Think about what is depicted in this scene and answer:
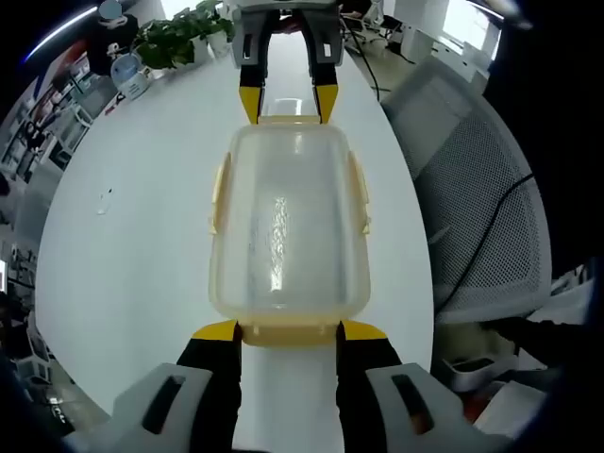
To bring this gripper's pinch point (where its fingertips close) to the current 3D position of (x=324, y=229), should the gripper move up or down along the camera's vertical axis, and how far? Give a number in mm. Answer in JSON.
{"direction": "up", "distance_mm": 50}

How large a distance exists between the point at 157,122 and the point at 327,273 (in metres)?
0.54

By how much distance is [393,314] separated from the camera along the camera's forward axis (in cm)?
20.5

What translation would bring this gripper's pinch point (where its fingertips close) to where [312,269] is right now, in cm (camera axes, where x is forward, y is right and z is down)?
(0.7, 1.2, -2.4)

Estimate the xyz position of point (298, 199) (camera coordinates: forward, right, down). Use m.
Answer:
(0.149, 0.000, -0.022)

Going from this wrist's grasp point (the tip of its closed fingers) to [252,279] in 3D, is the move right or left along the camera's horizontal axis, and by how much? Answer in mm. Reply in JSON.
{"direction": "left", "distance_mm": 28}

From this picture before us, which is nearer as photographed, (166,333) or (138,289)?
(166,333)

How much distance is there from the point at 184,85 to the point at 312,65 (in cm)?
55.6

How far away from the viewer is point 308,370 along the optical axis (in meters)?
0.19

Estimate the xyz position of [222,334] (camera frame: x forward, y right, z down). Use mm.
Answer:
(86, -38, 53)

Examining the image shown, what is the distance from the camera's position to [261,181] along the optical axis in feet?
0.51

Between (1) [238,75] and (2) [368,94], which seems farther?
(1) [238,75]

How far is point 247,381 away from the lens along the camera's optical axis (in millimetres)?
180

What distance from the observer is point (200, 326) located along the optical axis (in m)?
0.21

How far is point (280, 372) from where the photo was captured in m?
0.18

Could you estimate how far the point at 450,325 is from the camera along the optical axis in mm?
189

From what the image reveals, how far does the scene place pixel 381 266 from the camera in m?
0.23

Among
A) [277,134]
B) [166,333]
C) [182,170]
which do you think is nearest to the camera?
[277,134]

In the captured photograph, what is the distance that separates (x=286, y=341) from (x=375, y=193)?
227mm

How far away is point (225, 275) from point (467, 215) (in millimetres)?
295

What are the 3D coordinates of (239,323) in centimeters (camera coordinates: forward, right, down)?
(10.3, -3.4, 5.4)

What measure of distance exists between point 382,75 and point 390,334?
2571 mm

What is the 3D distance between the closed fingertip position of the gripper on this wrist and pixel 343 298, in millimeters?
33

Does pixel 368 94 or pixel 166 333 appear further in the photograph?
pixel 368 94

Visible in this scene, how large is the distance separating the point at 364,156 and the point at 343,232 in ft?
0.67

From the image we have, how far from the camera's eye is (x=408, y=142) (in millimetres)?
316

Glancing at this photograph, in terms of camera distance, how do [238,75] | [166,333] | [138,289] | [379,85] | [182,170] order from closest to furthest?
[166,333], [138,289], [182,170], [238,75], [379,85]
